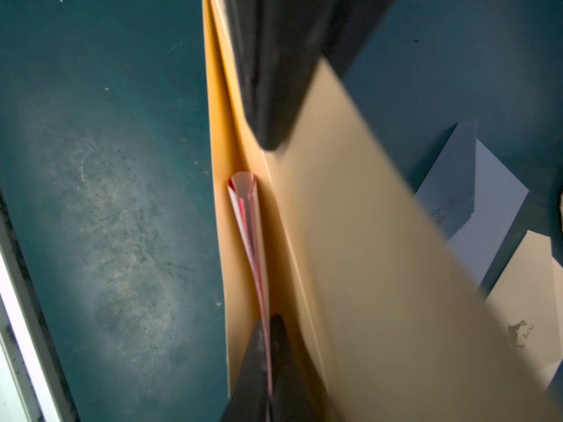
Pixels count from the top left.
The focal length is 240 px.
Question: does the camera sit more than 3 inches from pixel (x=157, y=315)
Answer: Yes.

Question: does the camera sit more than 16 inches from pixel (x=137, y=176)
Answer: No.

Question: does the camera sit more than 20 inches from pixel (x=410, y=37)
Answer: No.

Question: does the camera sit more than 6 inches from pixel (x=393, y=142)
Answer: Yes.

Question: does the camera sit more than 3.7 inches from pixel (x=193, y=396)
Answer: Yes.

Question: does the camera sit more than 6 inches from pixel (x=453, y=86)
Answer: Yes.

